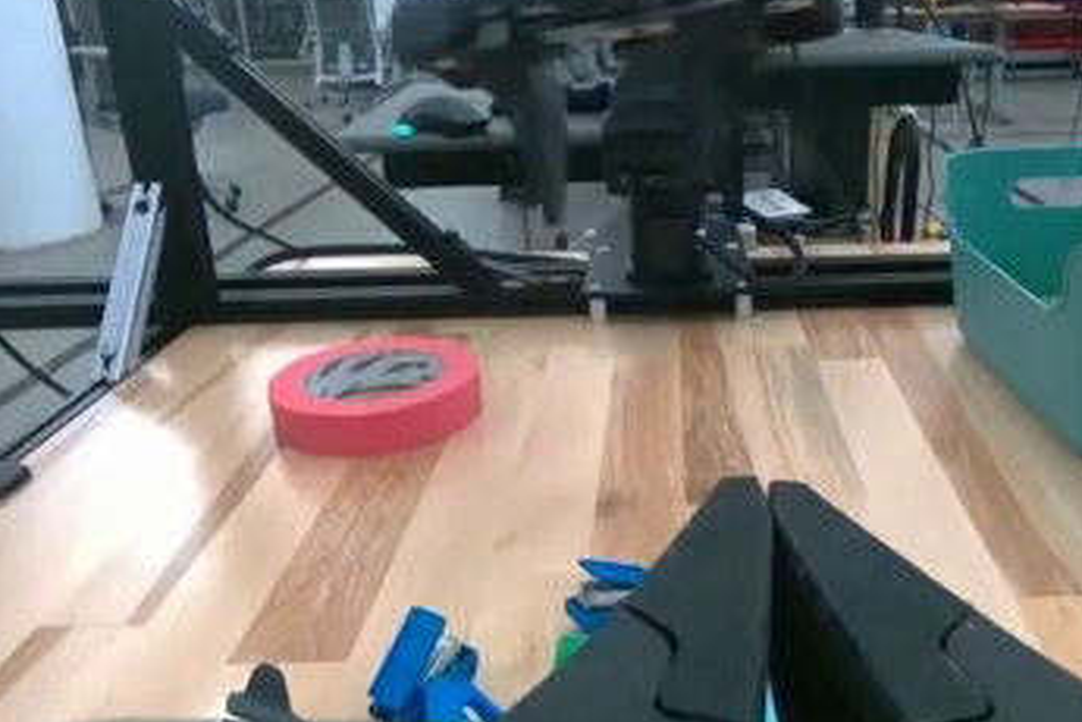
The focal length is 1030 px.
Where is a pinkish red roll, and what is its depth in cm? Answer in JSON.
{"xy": [377, 393], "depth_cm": 56.9}
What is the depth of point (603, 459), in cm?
53.6
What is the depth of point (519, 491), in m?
0.508
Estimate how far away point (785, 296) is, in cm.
76.4
